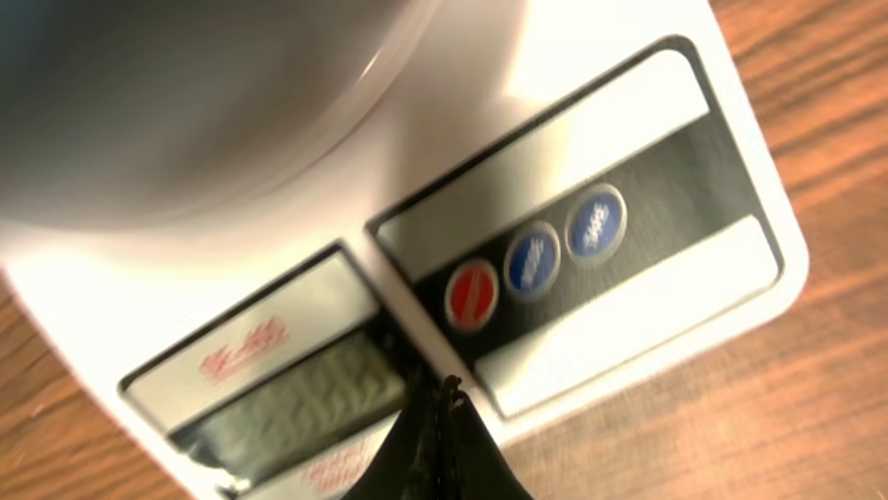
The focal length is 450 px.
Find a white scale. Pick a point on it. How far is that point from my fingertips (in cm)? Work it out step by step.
Where the fingertips would meet: at (440, 410), depth ≈ 9.5 cm
White scale: at (534, 238), depth ≈ 8.9 cm
Forward = object depth − fingertip depth = 8.9 − 9.5 = -0.6 cm
Right of the fingertips ≈ 1.9 cm
Down from the fingertips ≈ -3.6 cm
Distance = √(forward² + right² + down²) = √((-0.6)² + 1.9² + (-3.6)²) = 4.1 cm
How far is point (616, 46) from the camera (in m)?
0.078
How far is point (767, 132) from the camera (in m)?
0.099
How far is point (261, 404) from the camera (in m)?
0.104
